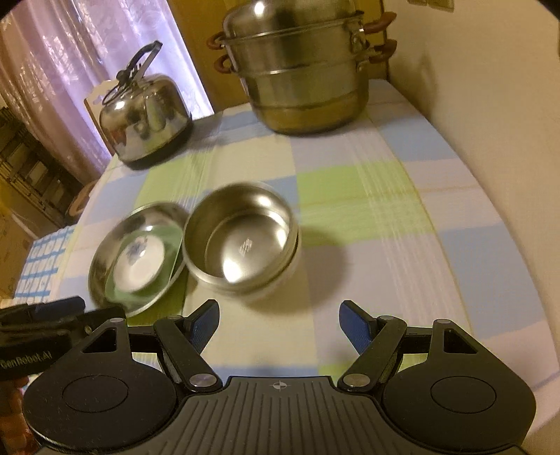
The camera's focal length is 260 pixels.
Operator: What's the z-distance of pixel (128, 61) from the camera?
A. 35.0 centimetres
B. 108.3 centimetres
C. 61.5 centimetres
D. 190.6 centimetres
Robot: B
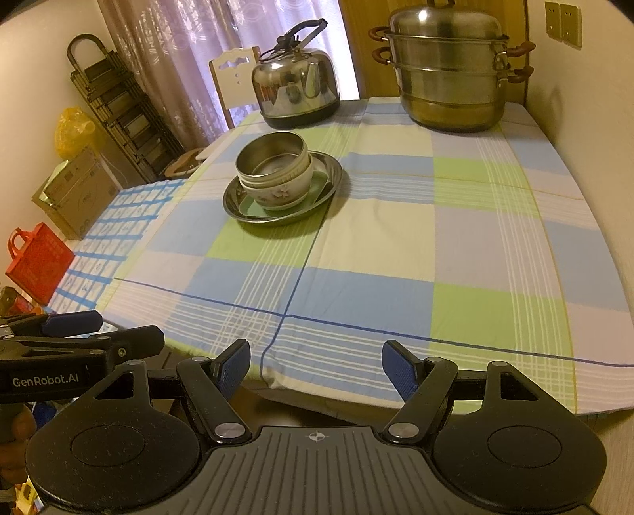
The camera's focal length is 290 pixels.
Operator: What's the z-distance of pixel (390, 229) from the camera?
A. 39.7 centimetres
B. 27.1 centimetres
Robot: A
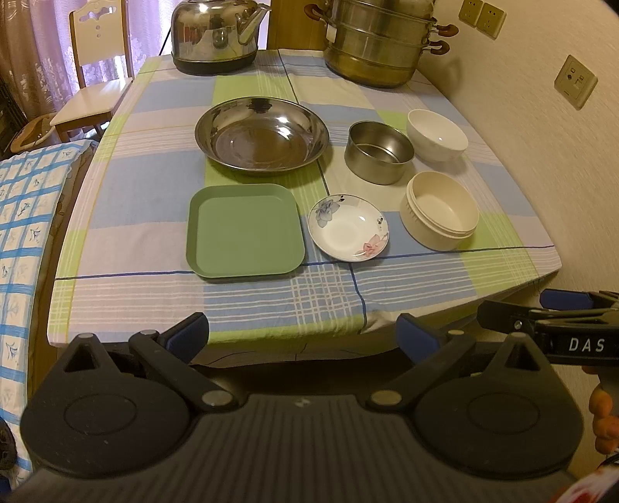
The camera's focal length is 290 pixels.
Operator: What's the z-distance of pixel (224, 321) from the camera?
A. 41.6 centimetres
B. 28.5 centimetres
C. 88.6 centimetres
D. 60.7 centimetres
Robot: B
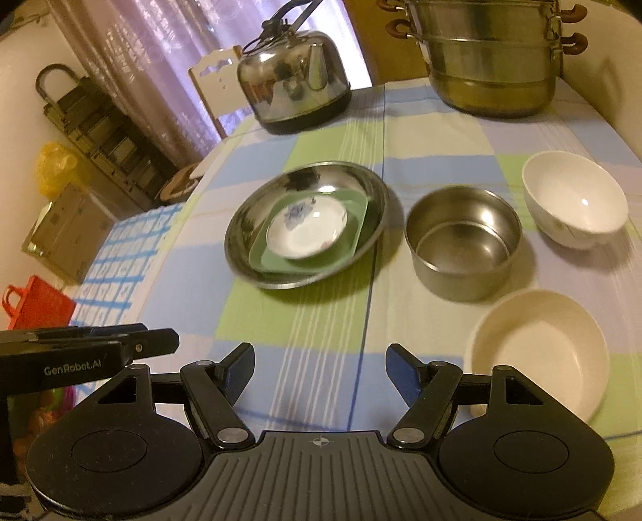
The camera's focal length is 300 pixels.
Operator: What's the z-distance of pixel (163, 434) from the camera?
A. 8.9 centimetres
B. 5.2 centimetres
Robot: B
